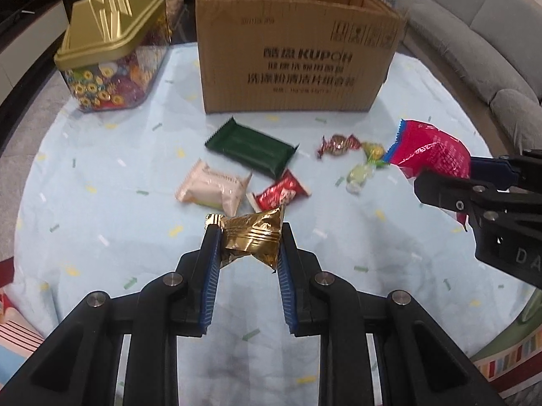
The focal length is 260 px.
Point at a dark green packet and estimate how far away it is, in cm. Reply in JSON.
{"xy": [244, 145], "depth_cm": 28.0}
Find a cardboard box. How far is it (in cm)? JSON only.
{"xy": [282, 41], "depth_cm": 24.2}
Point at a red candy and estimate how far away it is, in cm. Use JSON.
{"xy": [282, 192], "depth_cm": 23.5}
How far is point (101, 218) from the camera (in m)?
0.23
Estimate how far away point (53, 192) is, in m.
0.24
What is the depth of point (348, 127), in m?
0.32
